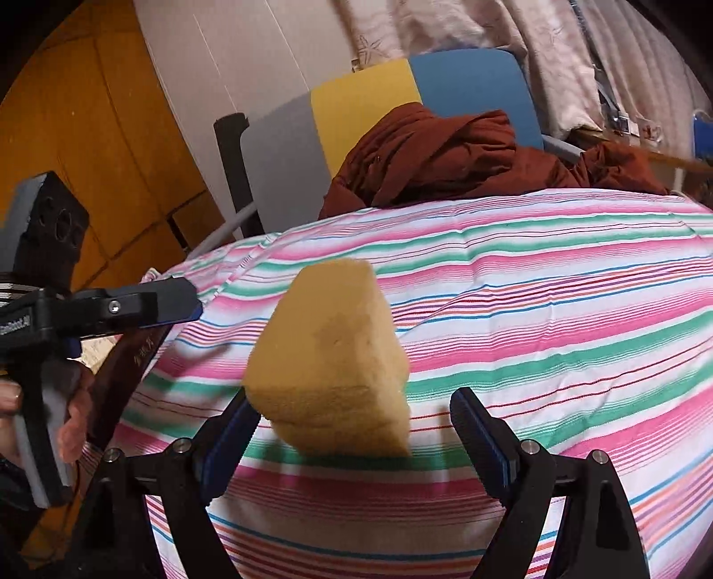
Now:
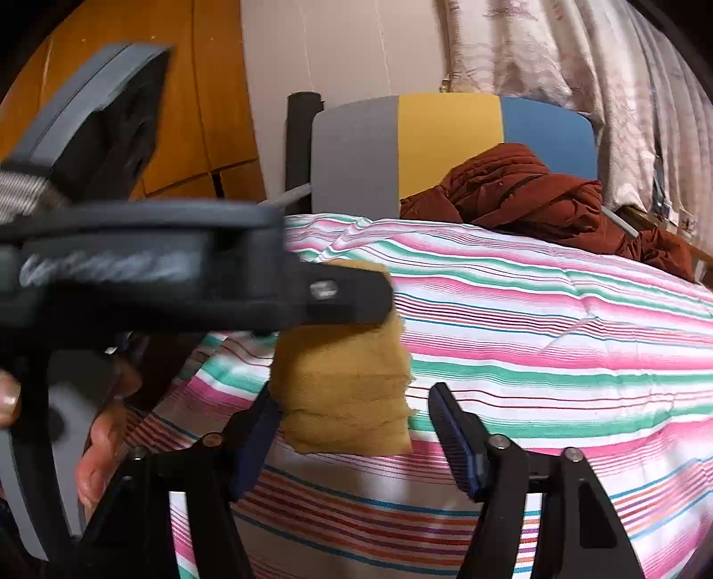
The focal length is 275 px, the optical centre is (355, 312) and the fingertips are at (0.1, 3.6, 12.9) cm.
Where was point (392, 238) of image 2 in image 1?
[273, 255]
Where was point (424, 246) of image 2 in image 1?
[301, 254]
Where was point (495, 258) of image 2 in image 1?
[372, 243]
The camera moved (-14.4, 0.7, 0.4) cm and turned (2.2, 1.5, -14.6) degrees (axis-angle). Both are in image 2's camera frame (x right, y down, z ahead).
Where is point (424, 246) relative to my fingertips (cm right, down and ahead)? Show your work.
Match in image 1: (301, 254)
Lens distortion: small
Corrected for the turn = (301, 254) rotated by (-2.2, -1.5, 14.6) degrees = (309, 252)
Parallax in x = 309 - 424 = -115 px
Pixels from centre = 309 - 355 = -46 px
Depth = (focal length * move right - pixels from centre * move ahead) / parallax = (275 * (-14.4) - (-46) * 0.4) / (-115) = (-3960 - (-18.4)) / (-115) = -3941.6 / (-115) = 34.3 cm
Right of the camera ≈ 9.0 cm
Down from the camera ≈ -8.5 cm
From the fingertips = (right, down, depth) - fingertips = (9.0, -8.5, 34.3) - (0.1, 3.6, 12.9) = (8.9, -12.1, 21.4) cm
Is that point where the fingertips would close? no
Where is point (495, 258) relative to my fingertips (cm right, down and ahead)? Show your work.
Match in image 1: (372, 243)
Lens distortion: too large to triangulate
Depth ≈ 29.9 cm
Right of the camera ≈ 17.0 cm
Down from the camera ≈ -6.5 cm
From the fingertips = (right, down, depth) - fingertips = (17.0, -6.5, 29.9) - (0.1, 3.6, 12.9) = (16.9, -10.1, 17.0) cm
Is that point where the fingertips would close? no
